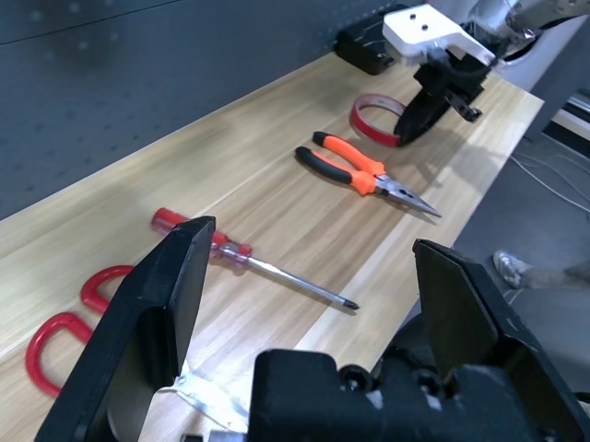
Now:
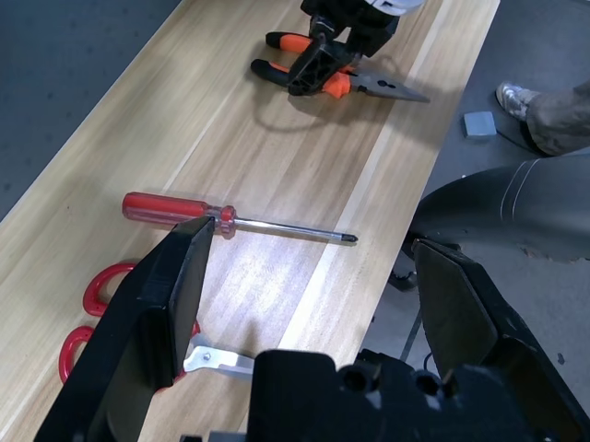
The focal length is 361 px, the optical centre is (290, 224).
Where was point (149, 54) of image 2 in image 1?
[219, 116]
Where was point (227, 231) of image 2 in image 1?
[238, 267]
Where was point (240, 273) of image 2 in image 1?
[238, 308]
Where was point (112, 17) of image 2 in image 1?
[206, 78]
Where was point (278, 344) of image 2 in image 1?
hidden
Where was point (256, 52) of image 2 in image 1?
[302, 141]
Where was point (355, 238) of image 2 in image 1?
[356, 307]
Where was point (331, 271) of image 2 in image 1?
[325, 331]
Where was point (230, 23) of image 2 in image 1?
[289, 115]
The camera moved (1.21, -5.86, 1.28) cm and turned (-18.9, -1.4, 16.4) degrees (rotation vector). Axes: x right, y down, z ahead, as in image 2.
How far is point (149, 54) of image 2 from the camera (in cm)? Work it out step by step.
In image 1: (219, 116)
Lens distortion: small
With the camera's turn undone = (219, 116) rotated by (18.9, 1.4, -16.4) degrees = (167, -1)
Disparity in y = -1 - 54 = -55 px
Pixels from centre = -1 - 224 = -225 px
Depth = (focal length * move down - pixels from centre * move ahead) / disparity = (361 * (-5.86) - (-225) * 1.28) / (-55) = (-2115.46 - (-288)) / (-55) = -1827.46 / (-55) = 33.2 cm
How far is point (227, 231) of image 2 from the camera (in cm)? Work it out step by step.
In image 1: (238, 267)
Lens distortion: small
With the camera's turn undone = (238, 267) rotated by (18.9, 1.4, -16.4) degrees = (244, 160)
Disparity in y = 160 - 231 = -71 px
Pixels from centre = 160 - 224 = -64 px
Depth = (focal length * move down - pixels from centre * move ahead) / disparity = (361 * (-5.86) - (-64) * 1.28) / (-71) = (-2115.46 - (-81.92)) / (-71) = -2033.54 / (-71) = 28.6 cm
